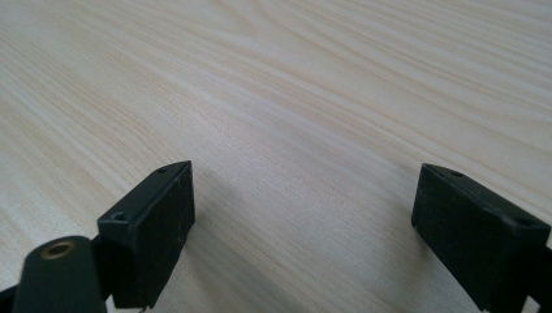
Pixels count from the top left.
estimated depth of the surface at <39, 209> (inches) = 4.1
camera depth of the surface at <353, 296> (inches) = 3.6
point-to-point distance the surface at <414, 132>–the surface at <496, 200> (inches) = 2.4
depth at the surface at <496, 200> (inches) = 2.6
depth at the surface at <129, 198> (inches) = 2.5
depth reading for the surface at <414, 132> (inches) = 4.8
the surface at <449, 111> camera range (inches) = 5.0
